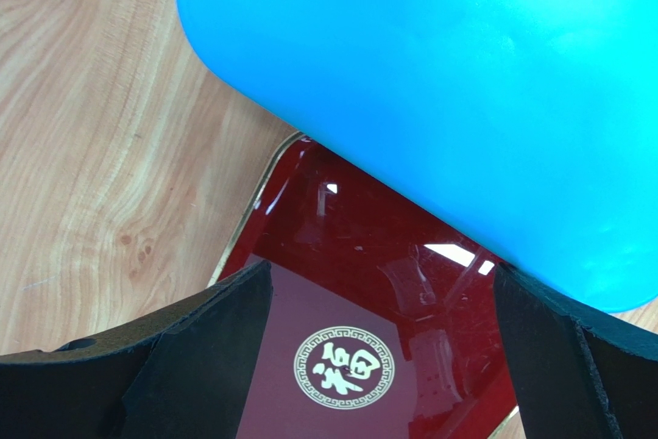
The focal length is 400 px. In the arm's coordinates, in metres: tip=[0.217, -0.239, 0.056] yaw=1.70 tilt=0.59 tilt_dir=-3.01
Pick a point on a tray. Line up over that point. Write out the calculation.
Tray: at (355, 229)
Spot straight below the gripper: (383, 235)
Gap right in the image ≈ -0.013 m
Gap up in the image ≈ 0.003 m
Image right, in the arm's axes = (cos(yaw), sin(yaw)) = (cos(1.70), sin(1.70)) = (-0.129, 0.992)
Image up, in the arm's axes = (-sin(yaw), cos(yaw)) = (-0.992, -0.129)
Move = gap right * image right + gap up * image up = -0.013 * (-0.129, 0.992) + 0.003 * (-0.992, -0.129) = (-0.001, -0.013) m
Goal = tip + move = (0.217, -0.239) + (-0.001, -0.013) = (0.216, -0.252) m
Length of the move = sqrt((-0.001)^2 + (-0.013)^2) = 0.013 m
Lined up already (within 0.02 m)? 0.013 < 0.02, so yes
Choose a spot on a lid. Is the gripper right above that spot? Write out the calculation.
Lid: at (501, 119)
Spot straight below the gripper: (383, 235)
Gap right in the image ≈ 0.033 m
Gap up in the image ≈ 0.057 m
Image right, in the arm's axes = (cos(yaw), sin(yaw)) = (cos(1.70), sin(1.70)) = (-0.129, 0.992)
Image up, in the arm's axes = (-sin(yaw), cos(yaw)) = (-0.992, -0.129)
Move = gap right * image right + gap up * image up = 0.033 * (-0.129, 0.992) + 0.057 * (-0.992, -0.129) = (-0.061, 0.025) m
Goal = tip + move = (0.217, -0.239) + (-0.061, 0.025) = (0.156, -0.214) m
Length of the move = sqrt((-0.061)^2 + 0.025^2) = 0.066 m
Lined up (within 0.02 m)? 0.066 >= 0.02, so no
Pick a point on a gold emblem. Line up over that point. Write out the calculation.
Gold emblem: at (344, 367)
Spot straight below the gripper: (383, 235)
Gap right in the image ≈ -0.020 m
Gap up in the image ≈ -0.078 m
Image right, in the arm's axes = (cos(yaw), sin(yaw)) = (cos(1.70), sin(1.70)) = (-0.129, 0.992)
Image up, in the arm's axes = (-sin(yaw), cos(yaw)) = (-0.992, -0.129)
Move = gap right * image right + gap up * image up = -0.020 * (-0.129, 0.992) + (-0.078) * (-0.992, -0.129) = (0.080, -0.010) m
Goal = tip + move = (0.217, -0.239) + (0.080, -0.010) = (0.297, -0.249) m
Length of the move = sqrt(0.080^2 + (-0.010)^2) = 0.081 m
Lined up already (within 0.02 m)? 0.081 >= 0.02, so no
